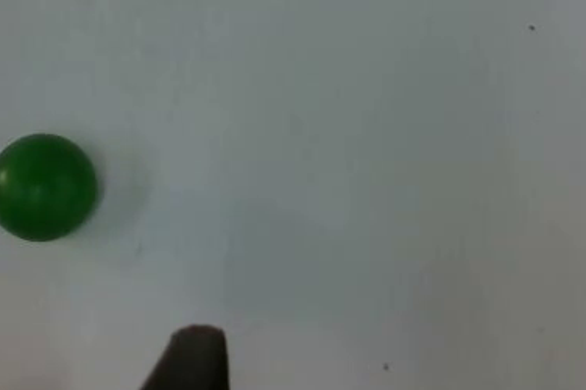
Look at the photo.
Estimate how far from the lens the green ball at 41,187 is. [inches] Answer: Its depth is about 15 in.
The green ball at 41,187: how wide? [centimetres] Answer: About 4 cm.
